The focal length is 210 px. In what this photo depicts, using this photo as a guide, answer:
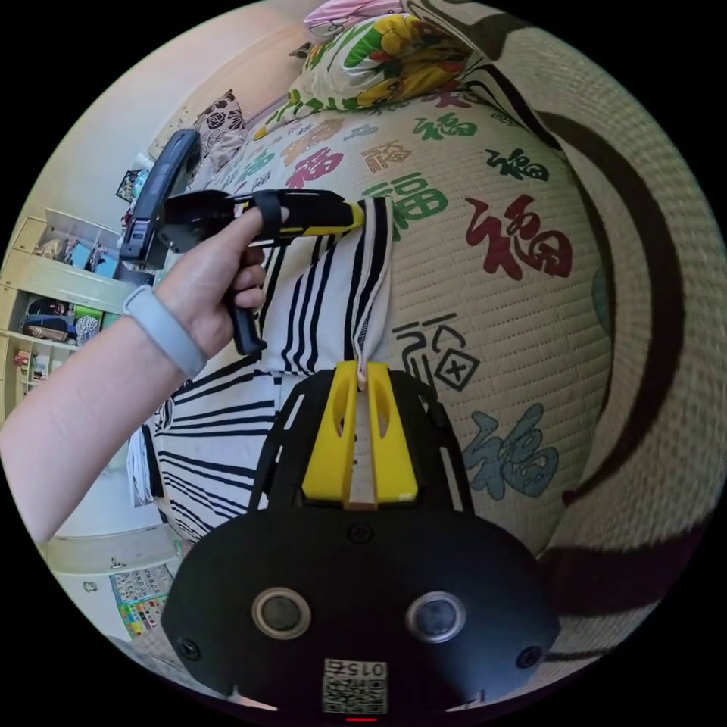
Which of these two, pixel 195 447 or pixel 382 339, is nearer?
pixel 382 339

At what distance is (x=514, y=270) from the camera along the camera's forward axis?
0.183 m

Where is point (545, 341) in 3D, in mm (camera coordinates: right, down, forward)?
(180, -28, 166)

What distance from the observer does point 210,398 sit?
1.124 feet

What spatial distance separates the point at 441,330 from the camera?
20.7cm

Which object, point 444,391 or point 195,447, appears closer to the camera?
point 444,391

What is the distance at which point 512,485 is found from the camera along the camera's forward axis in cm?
16.0

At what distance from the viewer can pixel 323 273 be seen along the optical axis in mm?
255

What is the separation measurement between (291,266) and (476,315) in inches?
10.08

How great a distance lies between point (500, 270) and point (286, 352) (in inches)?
10.70

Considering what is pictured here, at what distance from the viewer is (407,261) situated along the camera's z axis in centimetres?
22.8

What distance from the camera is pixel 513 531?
148mm

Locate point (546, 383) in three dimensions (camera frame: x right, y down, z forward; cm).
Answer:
(17.6, 1.3, 16.2)

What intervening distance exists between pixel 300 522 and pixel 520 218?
336mm

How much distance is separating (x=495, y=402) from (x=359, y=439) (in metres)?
0.143

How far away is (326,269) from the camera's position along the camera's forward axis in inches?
10.02

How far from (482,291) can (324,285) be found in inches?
7.29

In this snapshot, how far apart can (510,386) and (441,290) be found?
0.397 ft

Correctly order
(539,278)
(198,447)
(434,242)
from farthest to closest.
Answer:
(198,447) > (434,242) > (539,278)

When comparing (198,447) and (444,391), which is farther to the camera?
(198,447)

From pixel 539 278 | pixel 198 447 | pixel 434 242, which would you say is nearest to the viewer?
pixel 539 278

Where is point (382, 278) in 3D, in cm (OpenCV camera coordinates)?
(2.0, -10.3, 22.7)

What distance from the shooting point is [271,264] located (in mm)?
301
